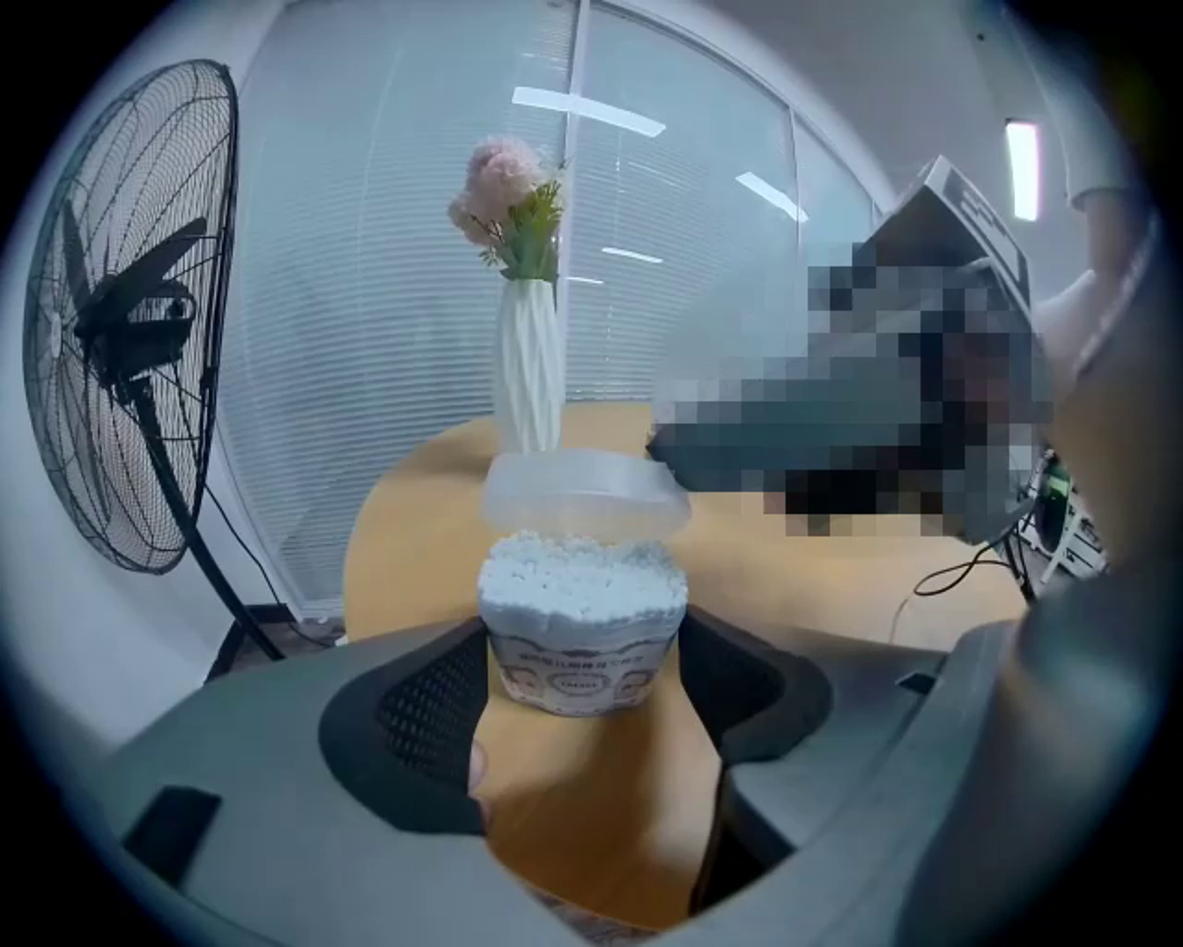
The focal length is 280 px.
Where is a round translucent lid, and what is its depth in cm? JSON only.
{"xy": [583, 498], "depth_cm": 8.3}
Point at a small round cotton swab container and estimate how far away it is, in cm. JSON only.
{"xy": [583, 627], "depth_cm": 7.4}
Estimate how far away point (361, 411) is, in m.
0.633
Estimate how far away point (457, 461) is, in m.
0.361
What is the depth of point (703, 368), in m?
0.980
